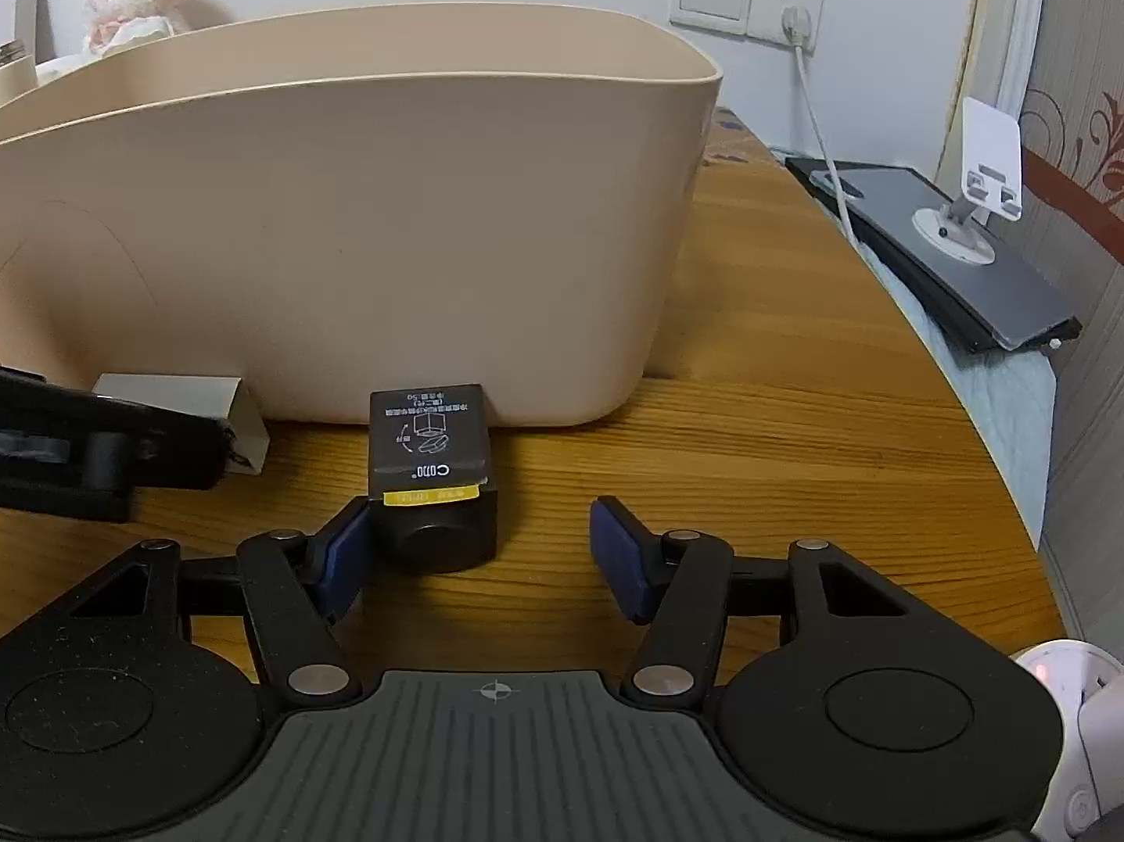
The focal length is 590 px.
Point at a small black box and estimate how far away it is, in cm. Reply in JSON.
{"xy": [430, 483], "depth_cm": 13.1}
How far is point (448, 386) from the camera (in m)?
0.173
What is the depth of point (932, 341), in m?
0.386
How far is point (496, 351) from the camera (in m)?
0.163
